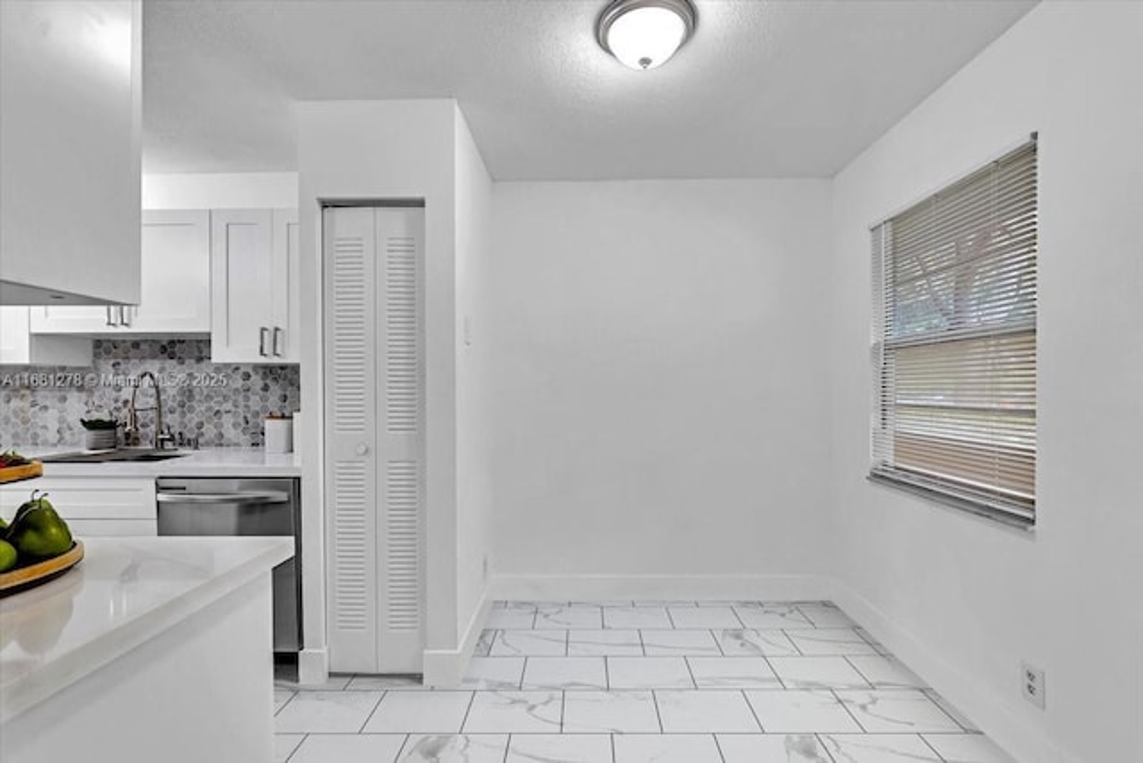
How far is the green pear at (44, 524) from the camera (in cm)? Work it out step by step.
Edges: (21, 504), (58, 555)
Physical span ≈ 11.0 cm
Apparent span = √((58 - 21)² + (555 - 504)²) = 63 px
Focal length ≈ 720 px
Depth = focal length × physical span / apparent span = 720 × 11.0 / 63 = 125.7 cm
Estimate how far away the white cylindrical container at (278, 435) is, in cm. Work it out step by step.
Edges: (278, 416), (278, 454)
Physical span ≈ 19.2 cm
Apparent span = 454 - 416 = 38 px
Depth = focal length × physical span / apparent span = 720 × 19.2 / 38 = 363.8 cm
